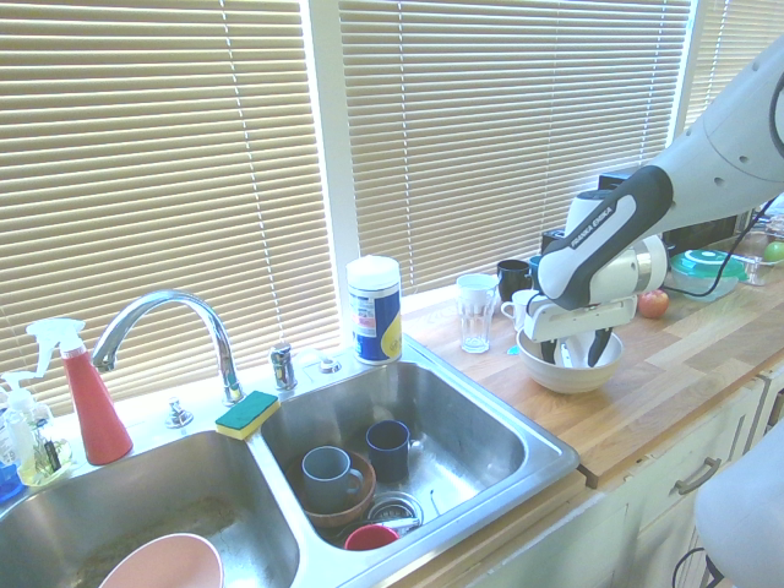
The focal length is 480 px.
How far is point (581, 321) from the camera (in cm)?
82.8
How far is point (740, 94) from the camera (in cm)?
42.5
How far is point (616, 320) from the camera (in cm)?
84.5
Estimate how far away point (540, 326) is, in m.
0.814
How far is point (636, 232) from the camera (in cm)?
52.7
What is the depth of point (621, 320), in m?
0.847
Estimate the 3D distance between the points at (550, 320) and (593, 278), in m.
0.204
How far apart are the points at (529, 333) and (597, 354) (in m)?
0.164
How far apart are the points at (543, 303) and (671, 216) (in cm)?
31.7
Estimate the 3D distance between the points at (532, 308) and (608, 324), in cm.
15.1
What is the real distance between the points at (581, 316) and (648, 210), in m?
0.346
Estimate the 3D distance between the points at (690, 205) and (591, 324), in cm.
37.9
